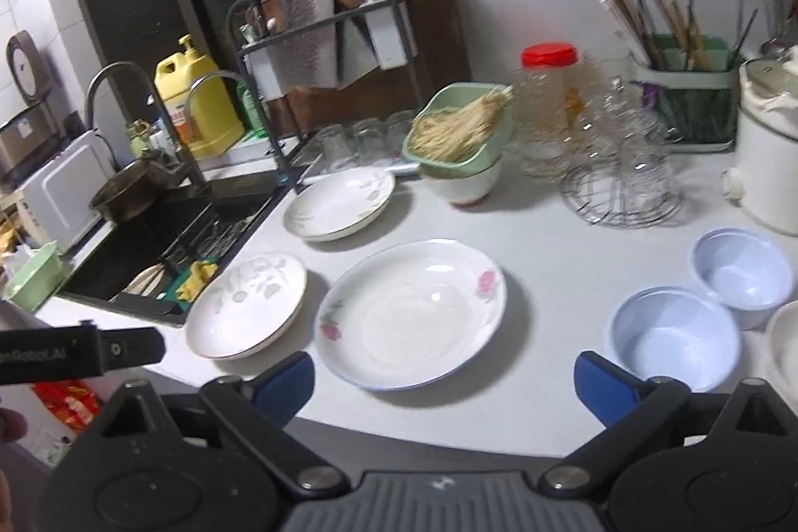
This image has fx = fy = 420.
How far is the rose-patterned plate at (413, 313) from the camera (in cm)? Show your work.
Real size ~ 20.2 cm
Edge pixels: (314, 343), (507, 288)
Size in pixels = sqrt((507 - 314)**2 + (343 - 288)**2) = 201 px
Depth = focal length * real size / size in pixels = 420 * 20.2 / 201 = 42.2 cm
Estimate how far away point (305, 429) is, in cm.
38.8
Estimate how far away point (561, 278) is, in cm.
44.7
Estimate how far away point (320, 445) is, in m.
0.40
